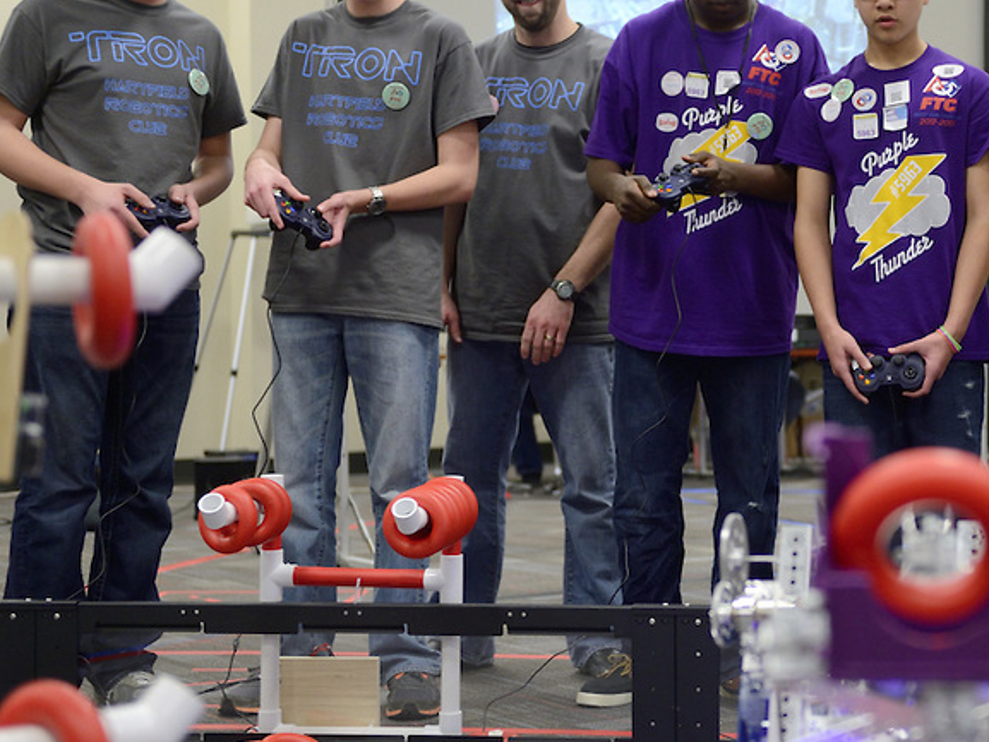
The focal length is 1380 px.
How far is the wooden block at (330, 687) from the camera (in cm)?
191.9
